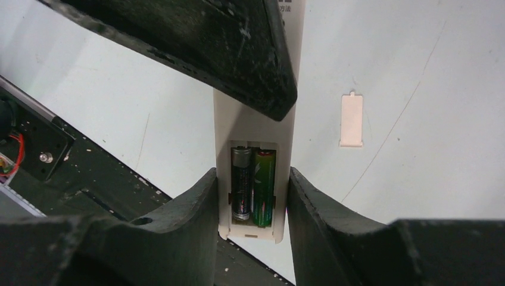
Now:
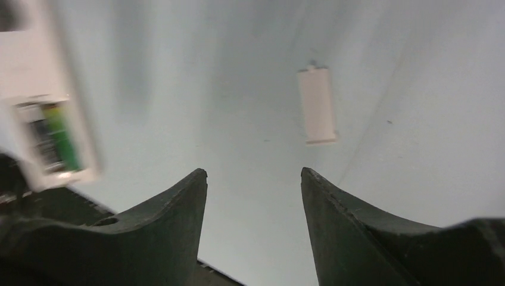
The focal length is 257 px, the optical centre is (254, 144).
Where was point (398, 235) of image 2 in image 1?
on the gripper
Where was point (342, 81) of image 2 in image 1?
[370, 106]
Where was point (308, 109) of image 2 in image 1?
[345, 122]
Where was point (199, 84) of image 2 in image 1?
hidden
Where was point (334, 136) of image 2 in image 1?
[361, 143]
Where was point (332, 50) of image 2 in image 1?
[367, 85]
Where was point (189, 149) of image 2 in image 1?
hidden
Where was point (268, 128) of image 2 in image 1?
[314, 131]
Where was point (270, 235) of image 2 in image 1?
hidden
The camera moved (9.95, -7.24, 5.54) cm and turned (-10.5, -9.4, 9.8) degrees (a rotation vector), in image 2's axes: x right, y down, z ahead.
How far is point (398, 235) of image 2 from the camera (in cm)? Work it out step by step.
Match in image 1: it moves with the camera, so can't triangulate
Depth by eye ≈ 4.9 cm
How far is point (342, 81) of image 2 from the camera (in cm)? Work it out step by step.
Match in image 1: (370, 106)
Lens distortion: small
With the camera's turn undone = (370, 106) rotated by (10.5, 9.4, -9.8) degrees = (420, 23)
Shift in x = 420 - 342 = 78 px
Pixels from centre = 420 - 254 = 166 px
Depth = (focal length · move right - pixels from centre · move ahead) / shift = (257 · 9.95 - 166 · 5.54) / 78 = (2557.15 - 919.64) / 78 = 1637.51 / 78 = 21.0 cm
